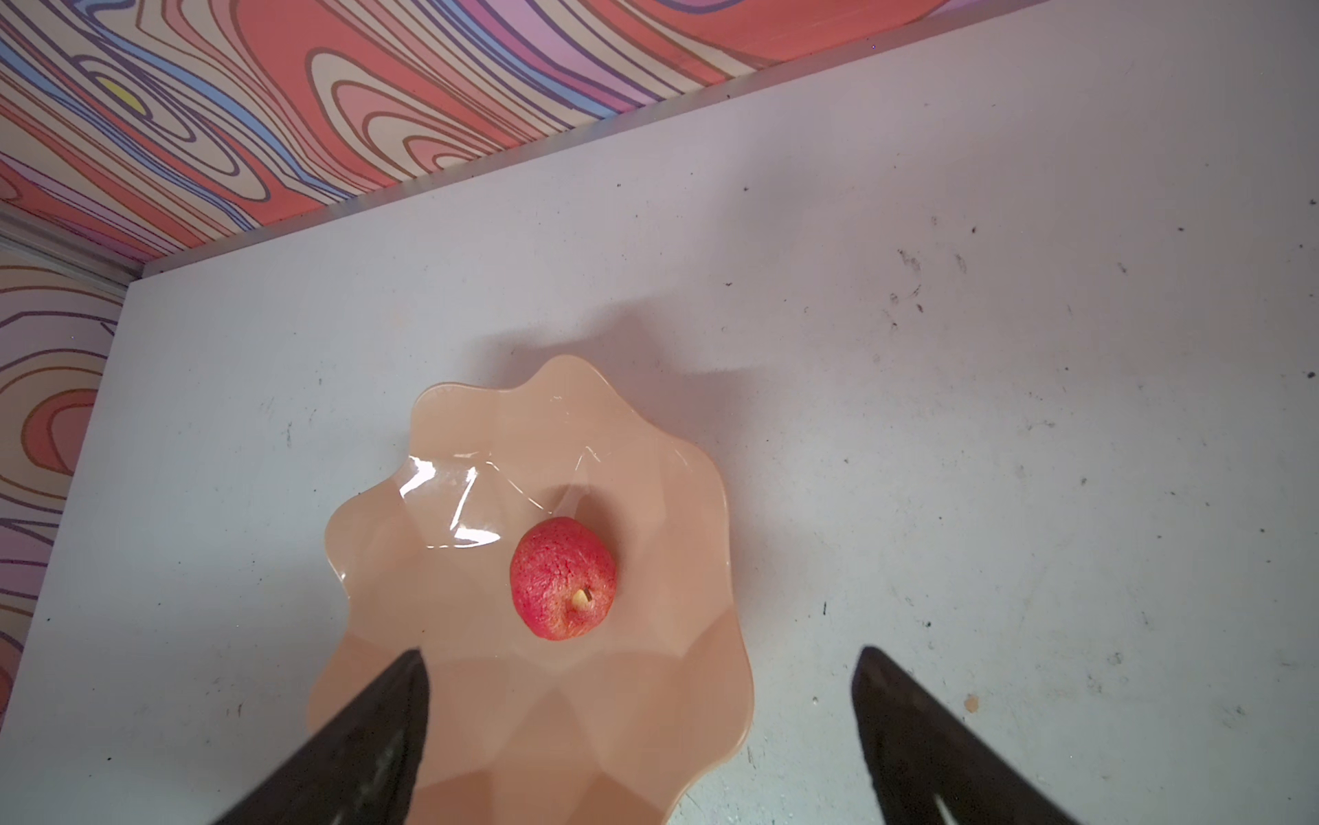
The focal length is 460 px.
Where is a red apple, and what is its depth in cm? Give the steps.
Position in the image: (560, 568)
Edge pixels: (525, 534), (597, 625)
Size in the image = √((597 - 525)² + (625 - 534)²) = 116 px
True size ≈ 6.2 cm
Depth = focal length · true size / size in the image = 460 · 6.2 / 116 = 24.6 cm
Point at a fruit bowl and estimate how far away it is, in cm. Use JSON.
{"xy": [574, 731], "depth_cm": 25.8}
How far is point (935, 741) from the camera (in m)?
0.068
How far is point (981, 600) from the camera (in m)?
0.232
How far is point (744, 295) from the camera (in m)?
0.313
